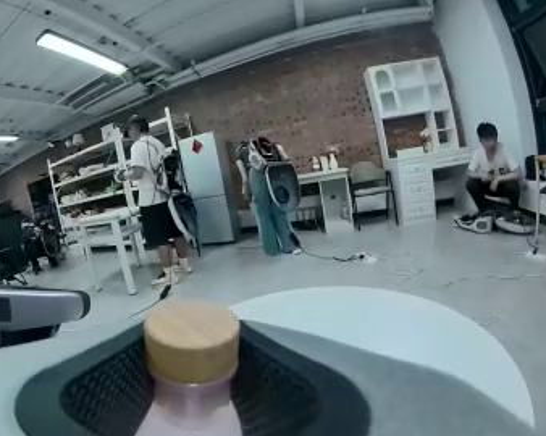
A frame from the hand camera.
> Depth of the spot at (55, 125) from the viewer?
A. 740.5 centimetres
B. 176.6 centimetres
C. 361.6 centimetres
C
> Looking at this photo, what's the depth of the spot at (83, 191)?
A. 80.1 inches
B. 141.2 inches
B
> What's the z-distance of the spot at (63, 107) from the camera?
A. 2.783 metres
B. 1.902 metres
A
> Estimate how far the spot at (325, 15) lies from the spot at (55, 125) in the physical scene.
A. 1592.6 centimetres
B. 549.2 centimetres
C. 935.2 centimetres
B
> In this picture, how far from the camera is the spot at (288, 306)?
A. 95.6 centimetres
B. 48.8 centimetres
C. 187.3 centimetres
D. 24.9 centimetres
B
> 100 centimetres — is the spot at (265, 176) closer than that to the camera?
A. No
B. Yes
A
